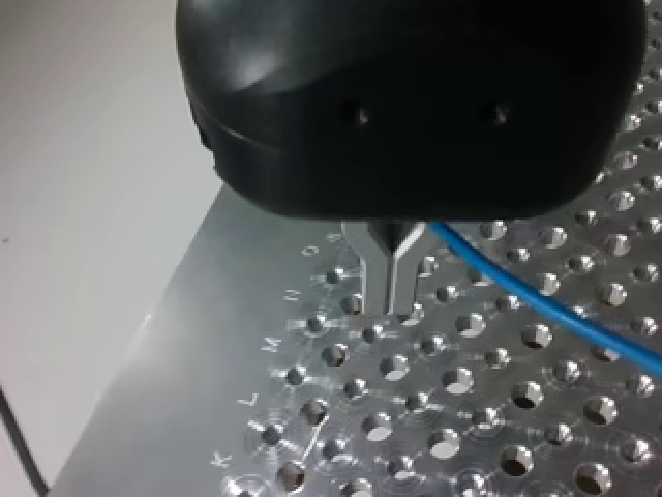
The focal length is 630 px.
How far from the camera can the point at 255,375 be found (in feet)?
0.672

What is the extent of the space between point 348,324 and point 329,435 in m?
0.039

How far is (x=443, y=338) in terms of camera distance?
0.201 metres

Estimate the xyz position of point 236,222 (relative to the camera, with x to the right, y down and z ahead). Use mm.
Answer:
(-37, -10, 249)

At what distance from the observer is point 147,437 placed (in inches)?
7.80

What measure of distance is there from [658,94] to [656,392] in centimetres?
13.0

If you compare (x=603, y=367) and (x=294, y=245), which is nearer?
(x=603, y=367)

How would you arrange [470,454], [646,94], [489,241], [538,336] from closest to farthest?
[470,454], [538,336], [489,241], [646,94]

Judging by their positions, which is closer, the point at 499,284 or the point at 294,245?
the point at 499,284

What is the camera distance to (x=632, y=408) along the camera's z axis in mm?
176

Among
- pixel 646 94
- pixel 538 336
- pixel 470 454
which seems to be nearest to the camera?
pixel 470 454

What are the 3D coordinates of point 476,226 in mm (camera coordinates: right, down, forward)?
(53, -8, 226)

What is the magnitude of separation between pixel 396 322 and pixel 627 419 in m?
0.074

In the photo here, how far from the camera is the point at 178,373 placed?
211 millimetres

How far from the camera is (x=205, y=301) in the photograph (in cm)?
22.8

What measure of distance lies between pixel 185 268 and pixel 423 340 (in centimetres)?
9.5

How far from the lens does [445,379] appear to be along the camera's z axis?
0.192 metres

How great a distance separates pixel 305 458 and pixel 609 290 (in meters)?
0.110

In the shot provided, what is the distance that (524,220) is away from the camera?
0.223 m

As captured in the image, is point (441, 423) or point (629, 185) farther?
point (629, 185)

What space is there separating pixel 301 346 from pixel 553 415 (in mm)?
81

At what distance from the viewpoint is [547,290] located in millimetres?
206

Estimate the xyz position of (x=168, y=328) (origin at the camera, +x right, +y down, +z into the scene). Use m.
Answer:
(-0.058, 0.028, 0.223)
